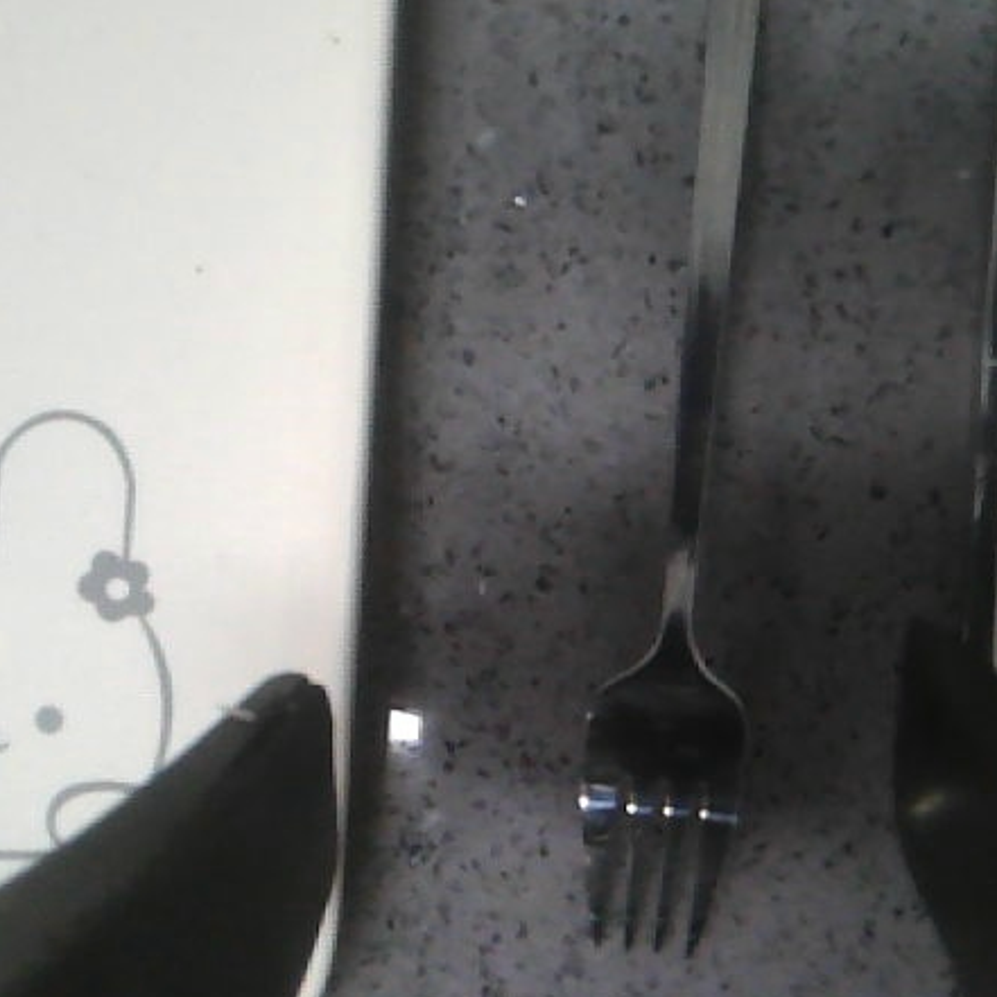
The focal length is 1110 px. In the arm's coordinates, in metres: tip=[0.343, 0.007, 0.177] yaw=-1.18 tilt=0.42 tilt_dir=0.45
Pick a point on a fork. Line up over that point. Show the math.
Fork: pixel (665, 744)
Where the gripper would land: (635, 669)
Error right in the picture ≈ 0.005 m
Error up in the picture ≈ -0.012 m
Picture right, in the arm's axes = (cos(yaw), sin(yaw)) = (cos(-1.18), sin(-1.18)) = (0.381, -0.925)
Picture up, in the arm's axes = (-sin(yaw), cos(yaw)) = (0.925, 0.381)
Move = error right × picture right + error up × picture up = 0.005 × (0.381, -0.925) + (-0.012) × (0.925, 0.381) = (-0.009, -0.009) m
Goal = tip + move = (0.343, 0.007) + (-0.009, -0.009) = (0.334, -0.002) m
Length of the move = √((-0.009)² + (-0.009)²) = 0.013 m
Lined up before the move (within 0.02 m)? 0.013 < 0.02, so yes
